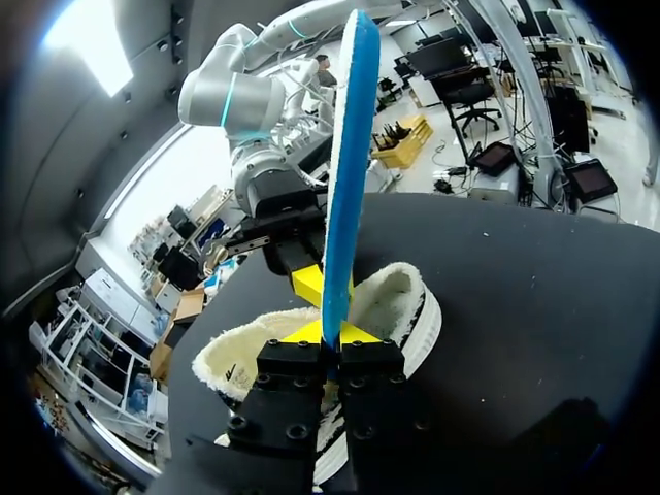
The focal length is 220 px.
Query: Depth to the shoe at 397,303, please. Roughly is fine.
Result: From where the picture was taken, the shoe at 397,303 is about 20 centimetres away.
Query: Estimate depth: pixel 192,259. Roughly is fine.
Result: Looking through the camera, pixel 192,259 is about 302 centimetres away.
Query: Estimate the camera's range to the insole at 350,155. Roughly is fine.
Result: In camera coordinates, the insole at 350,155 has a depth of 6 centimetres.
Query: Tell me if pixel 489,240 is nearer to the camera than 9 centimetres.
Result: Nope
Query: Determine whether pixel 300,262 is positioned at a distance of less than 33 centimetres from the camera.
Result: Yep
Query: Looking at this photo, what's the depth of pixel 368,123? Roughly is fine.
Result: The distance between the camera and pixel 368,123 comes out to 5 centimetres.
